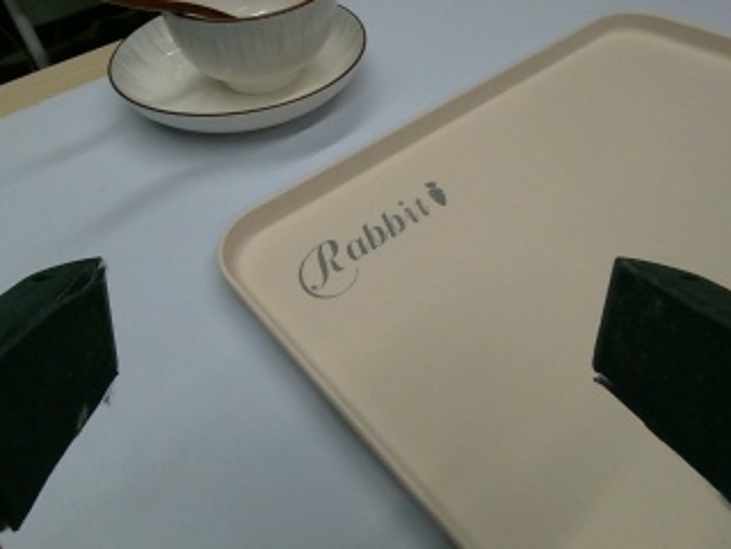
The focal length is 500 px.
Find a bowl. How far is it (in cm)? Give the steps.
Location: (254, 51)
Opposite edges: (179, 46), (320, 46)
Apparent span = 320 - 179 = 141 px
Actual span ≈ 8.8 cm
Depth = focal length * actual span / apparent span = 500 * 8.8 / 141 = 31.2 cm
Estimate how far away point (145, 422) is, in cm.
20.6
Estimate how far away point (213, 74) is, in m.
0.32
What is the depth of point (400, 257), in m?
0.25
